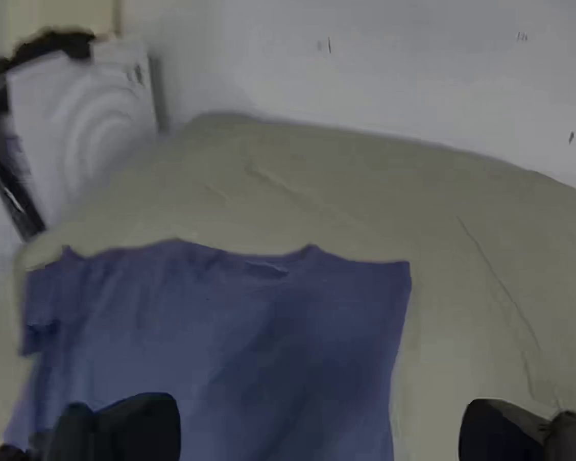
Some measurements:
Relative to the camera, the surface at <332, 21> sits at a depth of 77 centimetres.
The estimated distance from the surface at <373, 302> to the surface at <361, 253> is 9 centimetres.
Depth-wise, of the surface at <78, 324> and the surface at <196, 122>, the nearer is the surface at <78, 324>.
Looking at the surface at <373, 302> and the surface at <146, 84>, what sits nearer the lens is the surface at <373, 302>.
Depth-wise, of the surface at <361, 253> and the surface at <431, 113>, the nearer is the surface at <361, 253>.
distance from the surface at <78, 324> to the surface at <332, 21> is roughly 99 centimetres
Straight-line distance, the surface at <431, 113> to the surface at <196, 122>: 76 centimetres.
